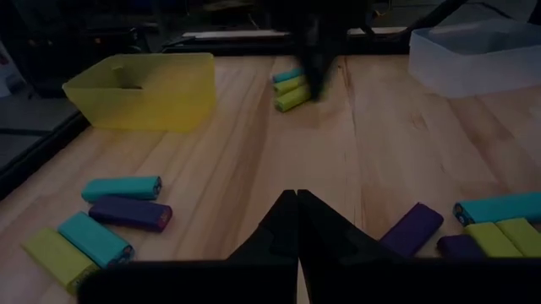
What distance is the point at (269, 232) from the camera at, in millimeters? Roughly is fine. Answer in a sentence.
I'd estimate 69 millimeters.
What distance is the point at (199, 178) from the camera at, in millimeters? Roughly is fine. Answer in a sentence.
I'd estimate 306 millimeters.
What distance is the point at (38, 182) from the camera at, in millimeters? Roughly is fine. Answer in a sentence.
I'd estimate 318 millimeters.
